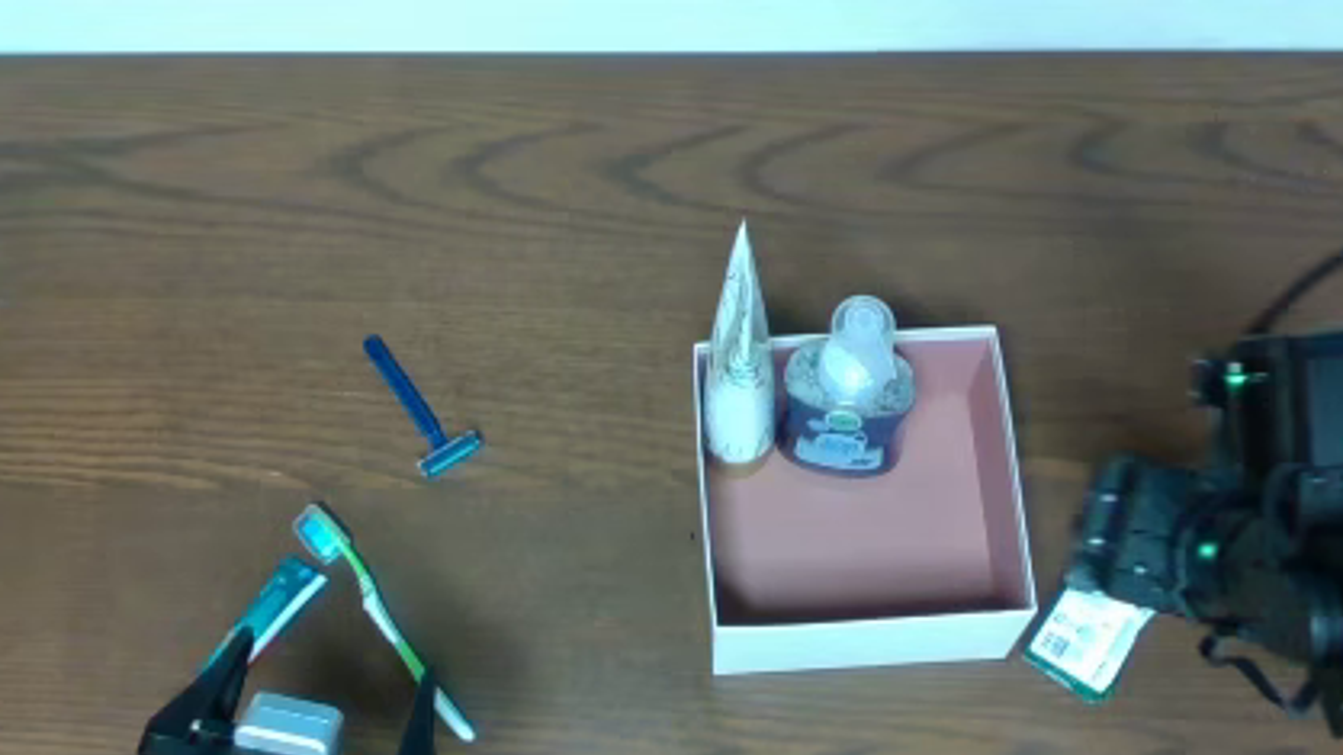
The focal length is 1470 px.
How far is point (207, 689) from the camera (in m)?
0.713
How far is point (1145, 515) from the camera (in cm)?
67.0
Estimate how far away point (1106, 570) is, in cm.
67.8
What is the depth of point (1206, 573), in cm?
63.3
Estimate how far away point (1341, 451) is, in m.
0.546
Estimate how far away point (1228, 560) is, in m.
0.613
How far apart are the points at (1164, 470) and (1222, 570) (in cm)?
6.1
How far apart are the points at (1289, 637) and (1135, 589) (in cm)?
15.4
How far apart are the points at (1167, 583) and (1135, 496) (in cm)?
4.3
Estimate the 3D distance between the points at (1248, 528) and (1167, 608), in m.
0.076
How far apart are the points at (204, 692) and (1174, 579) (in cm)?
46.1
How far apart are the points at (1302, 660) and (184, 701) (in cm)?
49.4
